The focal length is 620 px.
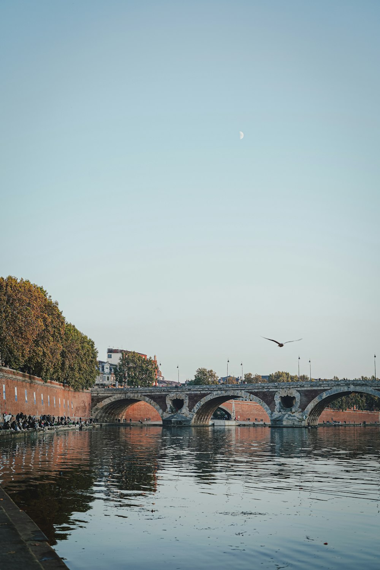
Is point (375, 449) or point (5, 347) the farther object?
point (5, 347)

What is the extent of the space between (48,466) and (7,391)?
35.5 m

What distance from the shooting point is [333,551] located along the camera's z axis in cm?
1420

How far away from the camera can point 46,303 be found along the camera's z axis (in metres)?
79.3

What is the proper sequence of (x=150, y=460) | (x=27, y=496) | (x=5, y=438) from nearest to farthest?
(x=27, y=496)
(x=150, y=460)
(x=5, y=438)

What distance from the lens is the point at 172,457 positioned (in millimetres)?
38625

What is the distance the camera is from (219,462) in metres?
35.7

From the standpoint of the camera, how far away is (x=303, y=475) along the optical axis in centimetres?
2873

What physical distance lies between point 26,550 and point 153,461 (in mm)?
24810

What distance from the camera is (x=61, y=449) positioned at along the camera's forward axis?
136 feet

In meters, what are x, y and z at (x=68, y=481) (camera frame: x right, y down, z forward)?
(-4.74, 7.65, 24.11)

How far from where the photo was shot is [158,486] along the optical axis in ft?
78.6

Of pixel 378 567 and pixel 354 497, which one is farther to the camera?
pixel 354 497

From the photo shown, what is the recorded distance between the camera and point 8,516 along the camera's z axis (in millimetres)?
13453

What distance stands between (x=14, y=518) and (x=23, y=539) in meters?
1.84

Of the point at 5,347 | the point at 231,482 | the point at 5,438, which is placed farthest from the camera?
the point at 5,347

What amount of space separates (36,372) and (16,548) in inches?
2662

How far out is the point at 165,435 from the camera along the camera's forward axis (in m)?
71.7

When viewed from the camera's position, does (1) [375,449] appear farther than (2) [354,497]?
Yes

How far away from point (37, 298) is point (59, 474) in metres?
46.9

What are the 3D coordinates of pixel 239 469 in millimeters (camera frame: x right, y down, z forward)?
(2496, 9305, 31203)

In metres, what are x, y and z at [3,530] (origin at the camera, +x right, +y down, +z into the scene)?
(-3.52, 4.64, 11.73)

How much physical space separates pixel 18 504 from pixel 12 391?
1956 inches
